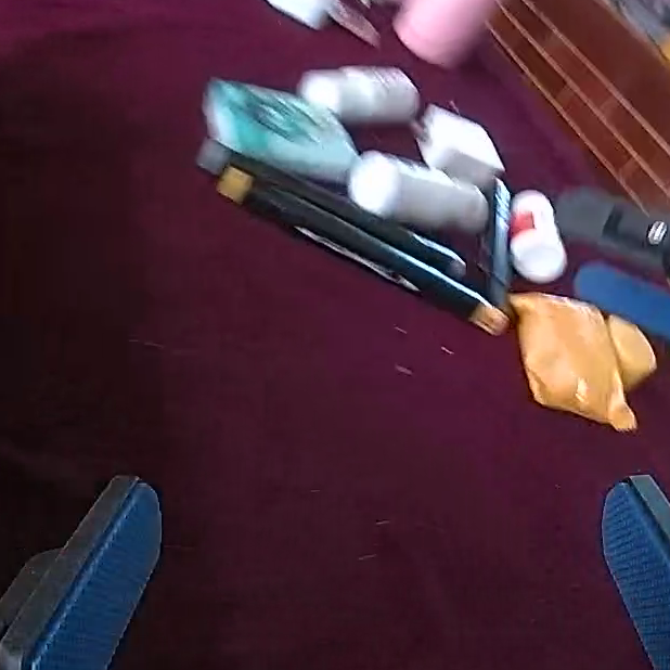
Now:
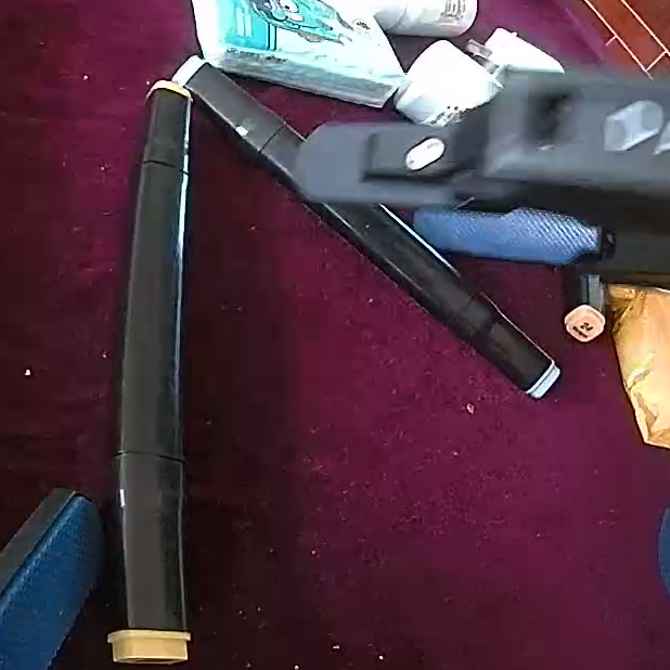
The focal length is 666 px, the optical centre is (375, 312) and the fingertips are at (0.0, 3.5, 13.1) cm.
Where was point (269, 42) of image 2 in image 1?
[263, 145]
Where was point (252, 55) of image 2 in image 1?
[252, 155]
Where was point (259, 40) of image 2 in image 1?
[256, 144]
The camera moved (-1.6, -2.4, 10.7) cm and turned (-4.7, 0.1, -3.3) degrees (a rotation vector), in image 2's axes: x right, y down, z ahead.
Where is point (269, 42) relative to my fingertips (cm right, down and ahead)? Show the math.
In image 1: (263, 145)
Lens distortion: too large to triangulate
Depth by eye ≈ 19.7 cm
Right of the camera ≈ -3.3 cm
Down from the camera ≈ -8.5 cm
Offset = (right, down, depth) − fingertips = (-3.3, -8.5, 19.7) − (0.0, 3.5, 13.1) = (-3.3, -12.0, 6.6) cm
If I closed now, would that point be between the fingertips? no
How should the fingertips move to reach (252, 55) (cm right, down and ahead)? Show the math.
In image 1: (252, 155)
Lens distortion: too large to triangulate
Depth by eye ≈ 19.3 cm
Right of the camera ≈ -3.8 cm
Down from the camera ≈ -7.9 cm
Offset = (right, down, depth) − fingertips = (-3.8, -7.9, 19.3) − (0.0, 3.5, 13.1) = (-3.8, -11.4, 6.2) cm
If I closed now, would that point be between the fingertips? no
